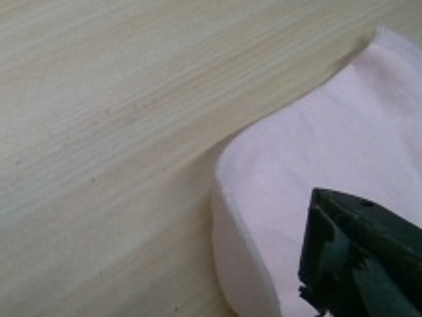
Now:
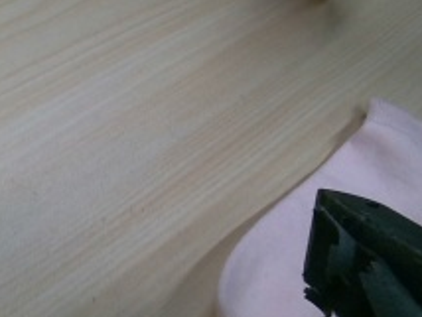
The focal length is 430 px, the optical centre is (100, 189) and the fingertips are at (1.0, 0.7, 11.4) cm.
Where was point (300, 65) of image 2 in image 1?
out of view
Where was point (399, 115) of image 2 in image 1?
[403, 42]
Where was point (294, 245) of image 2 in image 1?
[289, 151]
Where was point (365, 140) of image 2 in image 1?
[368, 62]
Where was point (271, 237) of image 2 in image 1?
[268, 138]
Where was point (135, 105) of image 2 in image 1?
[145, 12]
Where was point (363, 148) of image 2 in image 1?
[365, 70]
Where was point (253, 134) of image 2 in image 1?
[259, 50]
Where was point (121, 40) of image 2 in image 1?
out of view
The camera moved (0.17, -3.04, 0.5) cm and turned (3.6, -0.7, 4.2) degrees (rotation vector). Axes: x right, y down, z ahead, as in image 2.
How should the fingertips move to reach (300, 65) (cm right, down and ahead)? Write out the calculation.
Match in image 1: out of view, so can't triangulate
Depth ≈ 20.9 cm
Right of the camera = (x - centre x) · depth / focal length = (300 - 100) · 20.9 / 430 = 9.7 cm
Down from the camera = (y - centre y) · depth / focal length = (65 - 189) · 20.9 / 430 = -6.0 cm
Offset = (right, down, depth) - fingertips = (9.7, -6.0, 20.9) - (1.0, 0.7, 11.4) = (8.7, -6.7, 9.5) cm
Between the fingers? no
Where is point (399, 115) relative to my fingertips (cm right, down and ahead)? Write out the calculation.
Match in image 1: (403, 42)
Lens distortion: small
Without the rotation = (403, 42) rotated by (-3.6, 0.7, -4.2) degrees = (394, 49)
Disparity in y = 49 - 115 = -66 px
Pixels from centre = 49 - 189 = -140 px
Depth = (focal length · move down - pixels from centre · move ahead) / disparity = (430 · (-3.04) - (-140) · 0.5) / (-66) = (-1307.2 - (-70)) / (-66) = -1237.2 / (-66) = 18.7 cm
Right of the camera = (x - centre x) · depth / focal length = (399 - 100) · 18.7 / 430 = 13.0 cm
Down from the camera = (y - centre y) · depth / focal length = (115 - 189) · 18.7 / 430 = -3.2 cm
Offset = (right, down, depth) - fingertips = (13.0, -3.2, 18.7) - (1.0, 0.7, 11.4) = (12.0, -3.9, 7.3) cm
Between the fingers? no
